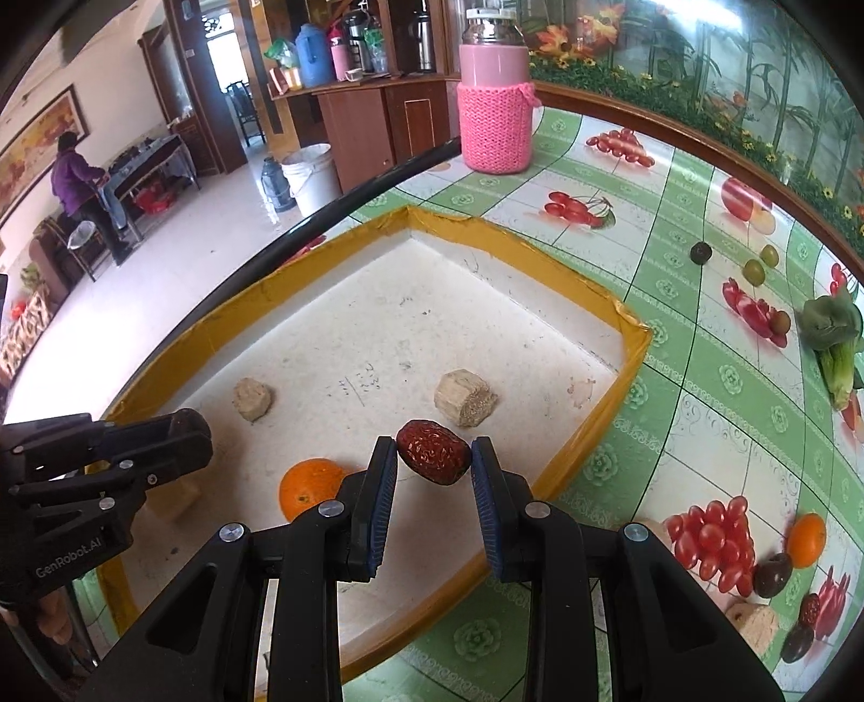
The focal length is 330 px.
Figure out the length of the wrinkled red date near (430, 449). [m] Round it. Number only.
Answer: 0.03
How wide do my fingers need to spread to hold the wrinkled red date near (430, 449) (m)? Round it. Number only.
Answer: 0.02
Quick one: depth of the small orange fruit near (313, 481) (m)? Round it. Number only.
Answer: 0.12
